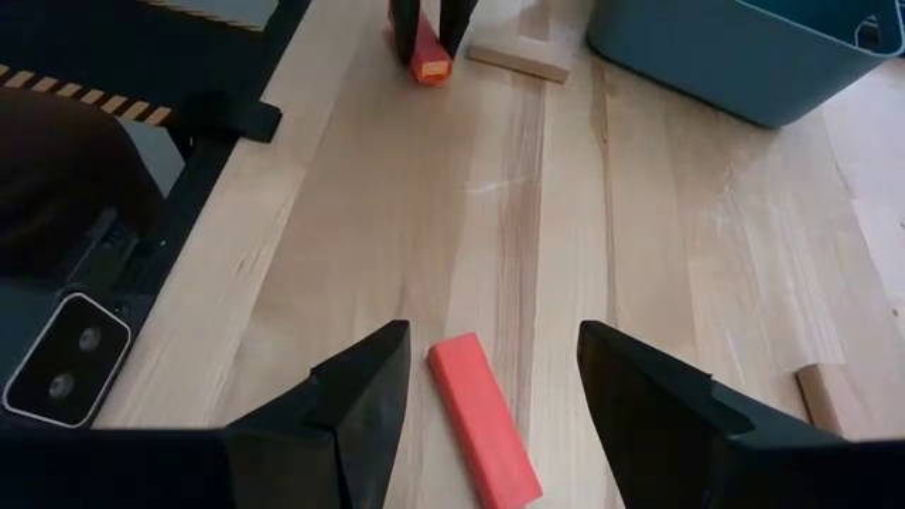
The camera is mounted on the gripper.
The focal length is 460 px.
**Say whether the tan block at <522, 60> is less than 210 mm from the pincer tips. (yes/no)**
no

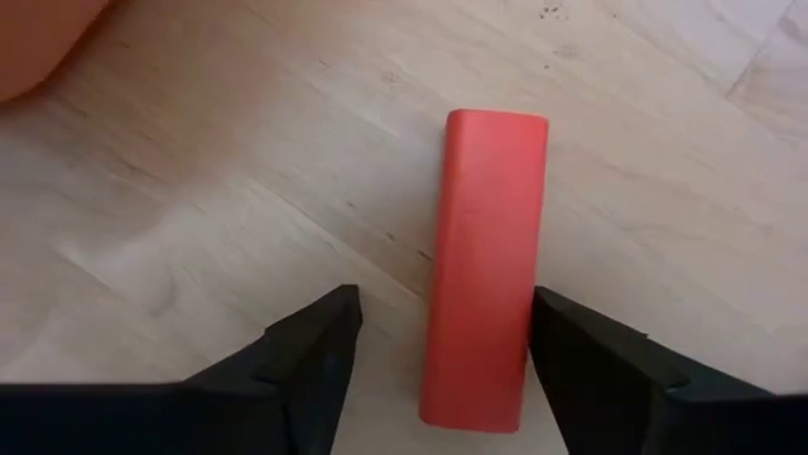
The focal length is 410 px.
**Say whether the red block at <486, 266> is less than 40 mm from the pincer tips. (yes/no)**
yes

